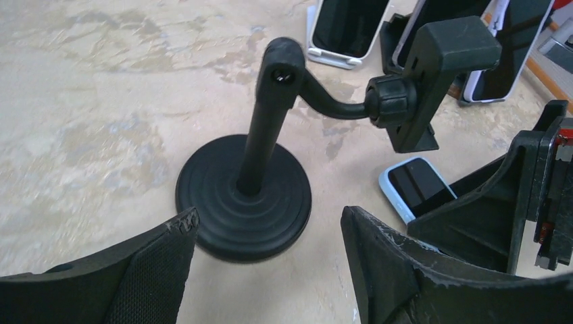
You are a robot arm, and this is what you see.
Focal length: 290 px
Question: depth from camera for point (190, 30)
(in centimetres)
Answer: 33.3 centimetres

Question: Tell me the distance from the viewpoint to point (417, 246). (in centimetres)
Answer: 9.4 centimetres

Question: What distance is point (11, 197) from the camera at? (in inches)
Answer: 8.0 inches

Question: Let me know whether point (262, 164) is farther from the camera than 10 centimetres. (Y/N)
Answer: Y

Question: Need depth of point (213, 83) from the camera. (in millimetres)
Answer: 302 millimetres

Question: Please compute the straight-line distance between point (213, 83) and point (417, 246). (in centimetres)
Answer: 26.5 centimetres

